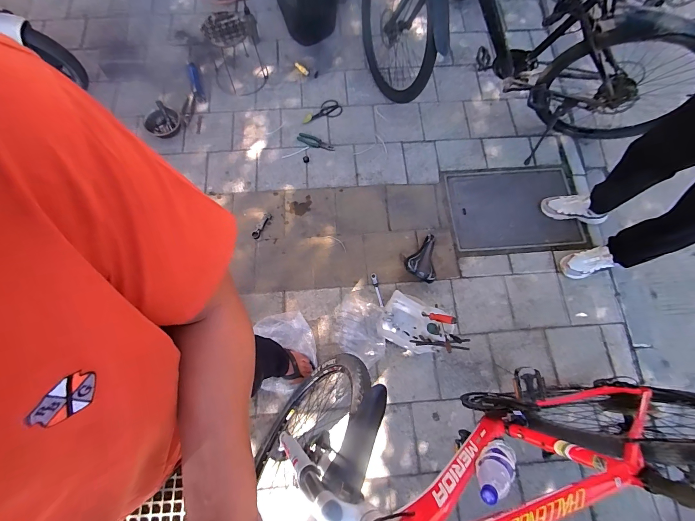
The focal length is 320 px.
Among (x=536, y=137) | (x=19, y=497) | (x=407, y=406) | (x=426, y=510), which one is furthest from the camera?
(x=536, y=137)

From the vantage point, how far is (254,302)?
4.566 ft

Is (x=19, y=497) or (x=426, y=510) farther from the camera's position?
(x=426, y=510)

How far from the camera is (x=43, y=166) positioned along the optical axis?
0.413 ft

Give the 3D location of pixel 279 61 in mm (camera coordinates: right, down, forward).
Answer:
(-368, -1074, 1730)

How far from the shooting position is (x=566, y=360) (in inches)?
50.60

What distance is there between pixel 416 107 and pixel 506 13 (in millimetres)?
932

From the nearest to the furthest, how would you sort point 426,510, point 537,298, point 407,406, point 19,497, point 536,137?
1. point 19,497
2. point 426,510
3. point 407,406
4. point 537,298
5. point 536,137

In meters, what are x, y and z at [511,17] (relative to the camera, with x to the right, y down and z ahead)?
(0.965, -1.431, 1.896)

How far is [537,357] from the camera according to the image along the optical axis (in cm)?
129.6

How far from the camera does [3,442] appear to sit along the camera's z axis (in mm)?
160

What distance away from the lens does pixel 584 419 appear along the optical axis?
1.006 metres

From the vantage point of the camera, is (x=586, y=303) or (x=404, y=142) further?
(x=404, y=142)

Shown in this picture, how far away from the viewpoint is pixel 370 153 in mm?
1596

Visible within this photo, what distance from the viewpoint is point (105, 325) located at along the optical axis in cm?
18.4

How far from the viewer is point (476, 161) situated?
1591 mm

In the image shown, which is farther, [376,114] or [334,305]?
[376,114]

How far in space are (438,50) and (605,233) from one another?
3.667 ft

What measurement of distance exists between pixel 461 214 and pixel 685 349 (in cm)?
109.8

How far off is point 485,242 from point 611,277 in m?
0.552

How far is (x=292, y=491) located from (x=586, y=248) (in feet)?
5.084

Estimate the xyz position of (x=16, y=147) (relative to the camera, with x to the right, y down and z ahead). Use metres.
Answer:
(-0.121, -0.041, 0.117)

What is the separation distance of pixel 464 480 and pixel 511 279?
97.4 cm
